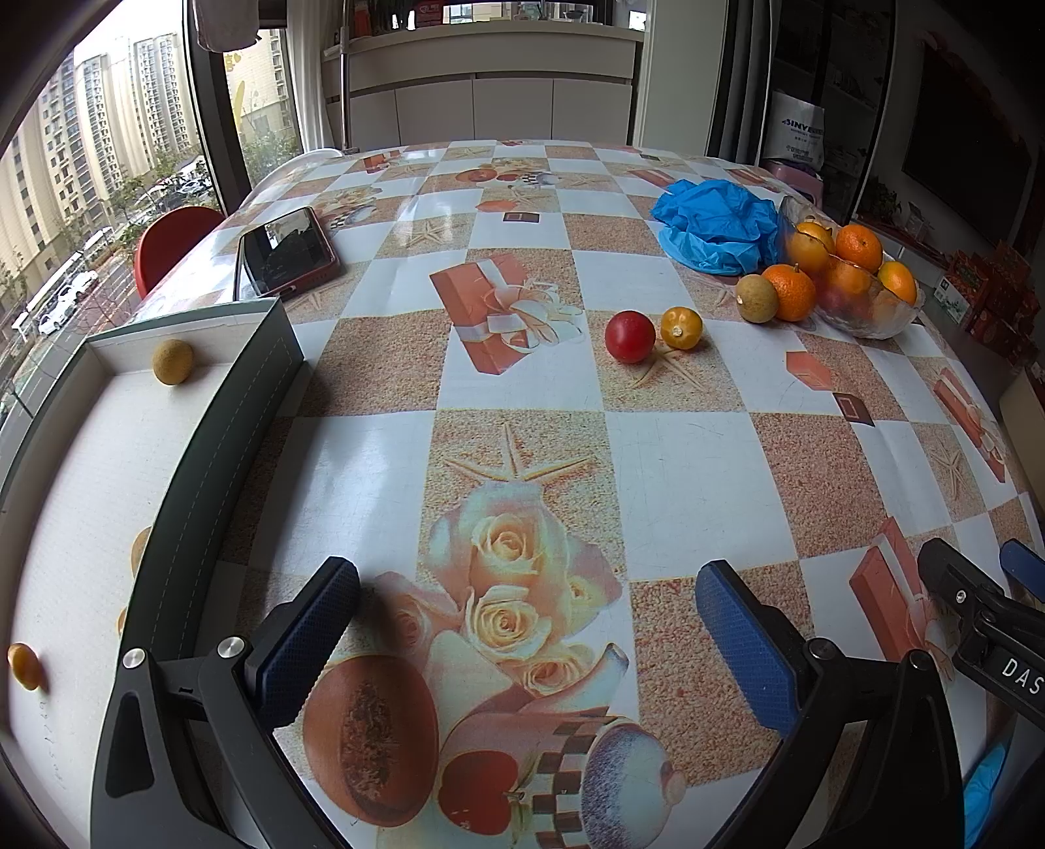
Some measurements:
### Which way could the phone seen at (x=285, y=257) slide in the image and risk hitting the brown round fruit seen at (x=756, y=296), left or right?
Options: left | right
right

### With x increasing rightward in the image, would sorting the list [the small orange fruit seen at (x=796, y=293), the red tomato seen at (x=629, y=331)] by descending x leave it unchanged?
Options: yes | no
yes

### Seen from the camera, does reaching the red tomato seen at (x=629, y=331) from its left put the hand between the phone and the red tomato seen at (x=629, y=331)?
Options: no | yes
yes

